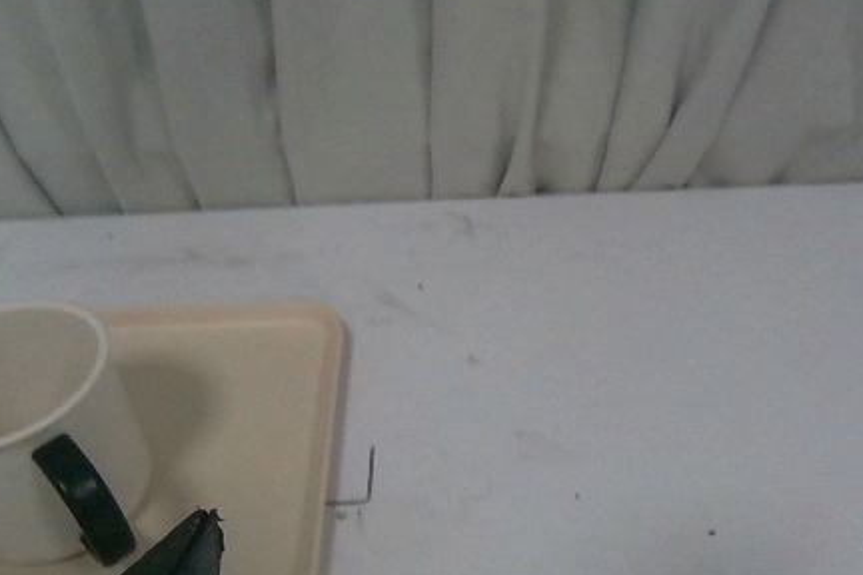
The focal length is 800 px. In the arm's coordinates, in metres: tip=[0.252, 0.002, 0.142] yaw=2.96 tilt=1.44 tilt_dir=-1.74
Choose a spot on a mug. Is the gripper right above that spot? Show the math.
Mug: at (14, 496)
Where the gripper would land: below the image
Error right in the image: about -0.190 m
Error up in the image: about 0.146 m
Image right, in the arm's axes = (cos(yaw), sin(yaw)) = (cos(2.96), sin(2.96)) = (-0.984, 0.181)
Image up, in the arm's axes = (-sin(yaw), cos(yaw)) = (-0.181, -0.984)
Move = error right * image right + error up * image up = -0.190 * (-0.984, 0.181) + 0.146 * (-0.181, -0.984) = (0.161, -0.178) m
Target = tip + move = (0.252, 0.002) + (0.161, -0.178) = (0.413, -0.176) m
Length of the move = sqrt(0.161^2 + (-0.178)^2) = 0.240 m
Lined up (within 0.02 m)? 0.240 >= 0.02, so no
